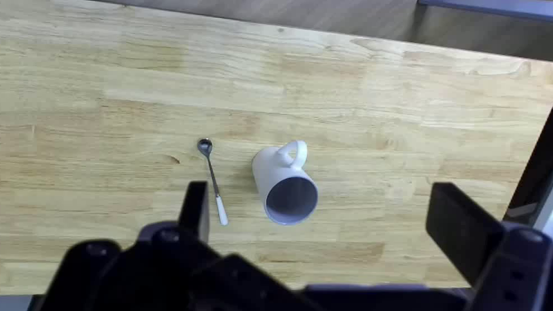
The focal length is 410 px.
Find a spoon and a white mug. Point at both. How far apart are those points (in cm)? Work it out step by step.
Spoon: at (203, 144), depth ~ 67.3 cm
White mug: at (288, 190), depth ~ 66.5 cm
Difference across the image ~ 15.7 cm
Depth difference = 67.3 - 66.5 = 0.8 cm
Distance = sqrt(difference across the image**2 + depth difference**2) = sqrt(15.7**2 + 0.8**2) = 15.7 cm
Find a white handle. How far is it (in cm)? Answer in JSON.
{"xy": [218, 199], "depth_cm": 72.2}
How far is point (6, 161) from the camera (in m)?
0.63
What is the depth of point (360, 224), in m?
0.81
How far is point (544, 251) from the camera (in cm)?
10.9
